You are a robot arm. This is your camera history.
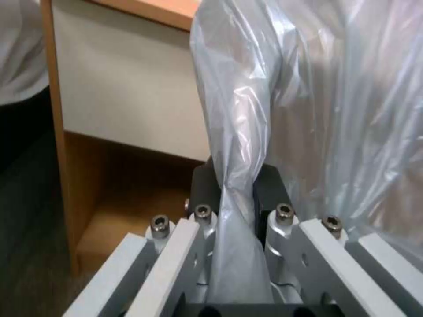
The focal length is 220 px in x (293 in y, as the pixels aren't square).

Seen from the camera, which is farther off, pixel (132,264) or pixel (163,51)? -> pixel (163,51)
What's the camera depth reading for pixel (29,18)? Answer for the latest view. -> approx. 13.2 inches
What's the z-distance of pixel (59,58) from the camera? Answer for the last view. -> approx. 11.2 inches
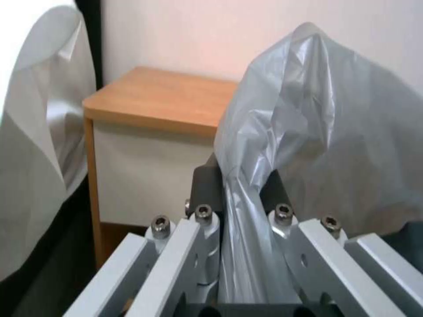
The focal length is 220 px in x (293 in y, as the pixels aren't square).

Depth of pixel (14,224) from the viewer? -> approx. 7.3 inches
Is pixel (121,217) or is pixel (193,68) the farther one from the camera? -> pixel (193,68)
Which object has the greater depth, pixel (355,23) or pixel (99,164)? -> pixel (355,23)
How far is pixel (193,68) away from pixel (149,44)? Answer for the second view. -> approx. 5.2 inches
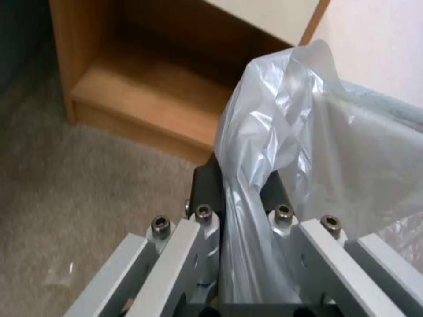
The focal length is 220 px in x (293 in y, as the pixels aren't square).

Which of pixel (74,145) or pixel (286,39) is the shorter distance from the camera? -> pixel (286,39)
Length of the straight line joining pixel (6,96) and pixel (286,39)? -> approx. 21.4 inches
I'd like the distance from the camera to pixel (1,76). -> approx. 16.6 inches
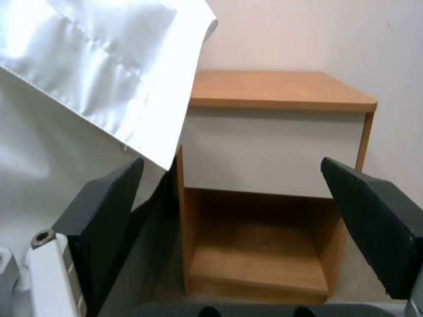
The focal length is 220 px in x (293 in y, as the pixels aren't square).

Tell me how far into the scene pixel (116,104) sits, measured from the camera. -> approx. 7.2 inches
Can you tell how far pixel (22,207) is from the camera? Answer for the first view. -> approx. 18.3 inches
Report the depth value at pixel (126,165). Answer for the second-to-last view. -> approx. 17.8 inches
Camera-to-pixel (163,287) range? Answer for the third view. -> approx. 2.5 inches
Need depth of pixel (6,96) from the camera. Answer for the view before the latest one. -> approx. 17.1 inches
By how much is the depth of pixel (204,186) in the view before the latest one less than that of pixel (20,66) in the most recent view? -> 1.5 inches
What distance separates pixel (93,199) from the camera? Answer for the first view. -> approx. 19.3 inches
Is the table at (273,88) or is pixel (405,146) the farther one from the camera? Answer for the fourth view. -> pixel (405,146)
